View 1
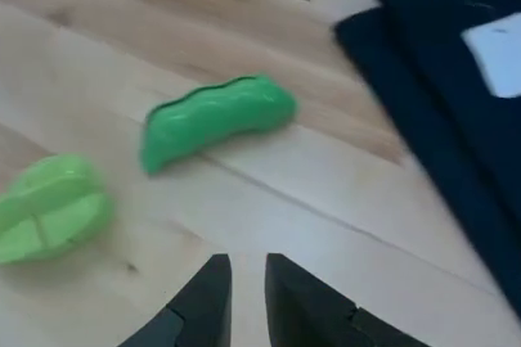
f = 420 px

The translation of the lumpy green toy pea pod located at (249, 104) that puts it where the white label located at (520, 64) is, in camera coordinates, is 5.9 in right, 0.9 in up and 0.1 in forward.
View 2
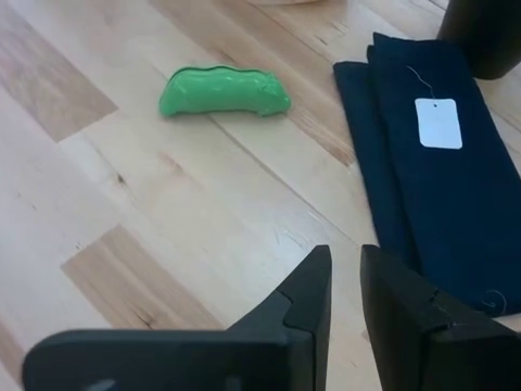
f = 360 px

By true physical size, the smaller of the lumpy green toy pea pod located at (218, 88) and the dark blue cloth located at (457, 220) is the lumpy green toy pea pod.
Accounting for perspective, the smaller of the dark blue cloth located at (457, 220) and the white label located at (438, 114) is the white label.
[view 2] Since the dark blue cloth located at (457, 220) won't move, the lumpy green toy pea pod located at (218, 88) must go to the right in the image to meet it.
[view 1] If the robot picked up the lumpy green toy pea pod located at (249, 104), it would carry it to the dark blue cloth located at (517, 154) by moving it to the right in the frame.
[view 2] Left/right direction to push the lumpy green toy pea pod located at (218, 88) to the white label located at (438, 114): right.
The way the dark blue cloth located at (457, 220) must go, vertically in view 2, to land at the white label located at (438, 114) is up.
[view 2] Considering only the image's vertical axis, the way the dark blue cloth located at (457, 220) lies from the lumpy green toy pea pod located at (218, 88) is down.
